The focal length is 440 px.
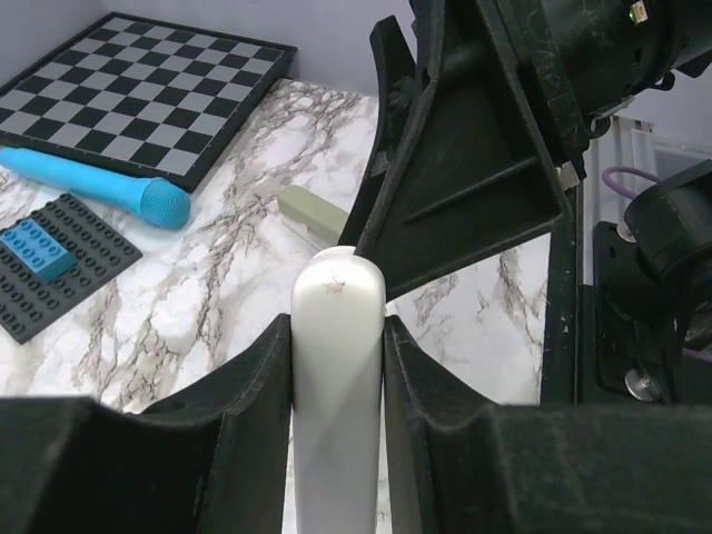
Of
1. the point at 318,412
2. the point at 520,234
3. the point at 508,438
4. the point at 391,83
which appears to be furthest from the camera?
the point at 391,83

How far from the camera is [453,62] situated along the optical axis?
13.8 cm

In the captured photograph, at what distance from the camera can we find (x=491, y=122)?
0.150 metres

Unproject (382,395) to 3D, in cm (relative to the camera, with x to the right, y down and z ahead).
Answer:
(0.7, 3.9, 13.8)

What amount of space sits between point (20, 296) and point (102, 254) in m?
0.076

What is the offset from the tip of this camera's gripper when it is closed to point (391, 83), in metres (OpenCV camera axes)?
(0.021, -0.105, 0.049)

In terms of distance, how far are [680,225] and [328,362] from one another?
313mm

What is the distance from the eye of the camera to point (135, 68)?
0.596m

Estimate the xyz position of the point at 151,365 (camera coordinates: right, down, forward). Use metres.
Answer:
(-0.178, 0.080, 0.372)

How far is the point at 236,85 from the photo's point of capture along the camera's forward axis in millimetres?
582

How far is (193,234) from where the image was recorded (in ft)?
1.498

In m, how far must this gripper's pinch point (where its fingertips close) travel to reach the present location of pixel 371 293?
0.030

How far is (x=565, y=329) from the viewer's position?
41.3 cm

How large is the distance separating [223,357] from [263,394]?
0.308m

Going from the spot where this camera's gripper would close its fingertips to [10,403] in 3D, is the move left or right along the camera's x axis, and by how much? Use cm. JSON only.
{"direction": "left", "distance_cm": 2.1}

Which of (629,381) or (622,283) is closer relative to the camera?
(629,381)

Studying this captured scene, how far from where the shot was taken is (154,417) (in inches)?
2.55

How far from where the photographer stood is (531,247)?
1.536 feet

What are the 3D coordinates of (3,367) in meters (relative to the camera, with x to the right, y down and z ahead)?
(-0.301, 0.081, 0.365)

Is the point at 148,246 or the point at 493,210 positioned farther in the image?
the point at 148,246

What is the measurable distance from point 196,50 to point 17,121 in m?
0.250

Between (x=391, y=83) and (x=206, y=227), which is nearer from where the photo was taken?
(x=391, y=83)

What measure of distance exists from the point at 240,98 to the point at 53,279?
0.312 meters

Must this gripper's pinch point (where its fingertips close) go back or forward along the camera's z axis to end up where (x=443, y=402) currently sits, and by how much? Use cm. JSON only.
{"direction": "back", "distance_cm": 7.2}

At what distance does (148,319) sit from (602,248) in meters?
0.463

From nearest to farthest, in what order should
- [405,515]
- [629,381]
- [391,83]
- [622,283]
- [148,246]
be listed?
[405,515]
[391,83]
[629,381]
[622,283]
[148,246]

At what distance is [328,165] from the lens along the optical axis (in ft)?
1.727
